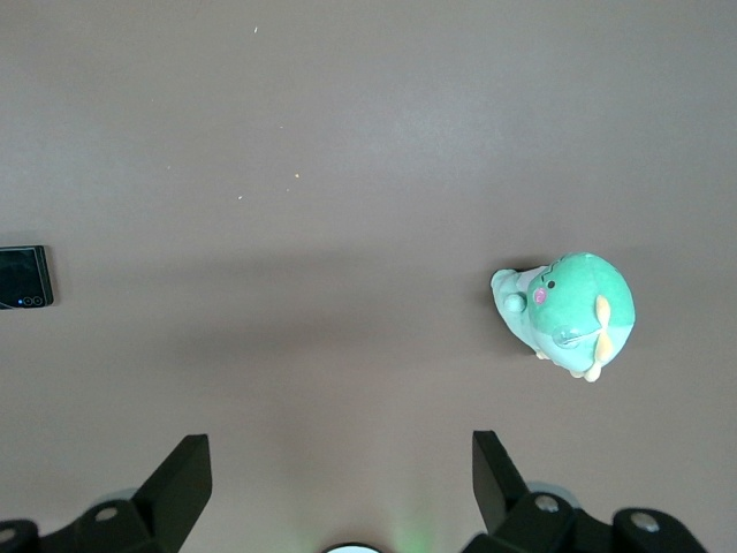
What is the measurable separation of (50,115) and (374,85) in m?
0.417

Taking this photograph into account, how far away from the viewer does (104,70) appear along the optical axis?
554mm

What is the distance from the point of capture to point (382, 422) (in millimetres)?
650

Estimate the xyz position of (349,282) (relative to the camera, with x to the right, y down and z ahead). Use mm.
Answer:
(-30, 6, 608)

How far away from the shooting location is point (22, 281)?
594mm

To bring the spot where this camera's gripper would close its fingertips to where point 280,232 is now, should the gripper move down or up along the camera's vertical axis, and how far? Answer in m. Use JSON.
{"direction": "up", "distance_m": 0.121}

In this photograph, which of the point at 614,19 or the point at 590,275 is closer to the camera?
the point at 590,275

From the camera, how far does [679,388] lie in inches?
25.18

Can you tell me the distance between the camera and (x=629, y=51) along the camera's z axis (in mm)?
548

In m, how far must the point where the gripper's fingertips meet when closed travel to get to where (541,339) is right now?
0.364

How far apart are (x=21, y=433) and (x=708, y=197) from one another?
3.367 ft

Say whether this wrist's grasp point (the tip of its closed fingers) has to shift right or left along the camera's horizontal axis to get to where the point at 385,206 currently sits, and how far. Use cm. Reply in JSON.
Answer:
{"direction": "right", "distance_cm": 2.9}

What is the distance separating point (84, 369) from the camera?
0.635 meters

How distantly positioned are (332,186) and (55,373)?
482 millimetres

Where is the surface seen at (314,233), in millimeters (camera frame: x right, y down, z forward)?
(-75, -60, 595)

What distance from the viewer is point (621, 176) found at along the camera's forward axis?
57.9 cm

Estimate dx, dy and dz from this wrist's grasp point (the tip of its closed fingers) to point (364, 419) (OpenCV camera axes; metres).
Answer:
(0.001, 0.147, 0.486)

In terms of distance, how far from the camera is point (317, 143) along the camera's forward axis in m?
0.571

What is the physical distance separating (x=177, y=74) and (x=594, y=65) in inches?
20.54

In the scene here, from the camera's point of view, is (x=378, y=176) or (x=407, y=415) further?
(x=407, y=415)

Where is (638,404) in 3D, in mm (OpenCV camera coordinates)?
(390, 185, 645)

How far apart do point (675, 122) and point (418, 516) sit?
2.167 feet

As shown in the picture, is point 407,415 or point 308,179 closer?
point 308,179

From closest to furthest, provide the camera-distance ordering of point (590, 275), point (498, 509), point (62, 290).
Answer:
point (498, 509) → point (590, 275) → point (62, 290)

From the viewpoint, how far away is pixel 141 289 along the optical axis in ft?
2.003

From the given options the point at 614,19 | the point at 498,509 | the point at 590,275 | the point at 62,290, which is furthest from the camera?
the point at 62,290

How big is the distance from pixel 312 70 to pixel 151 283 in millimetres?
356
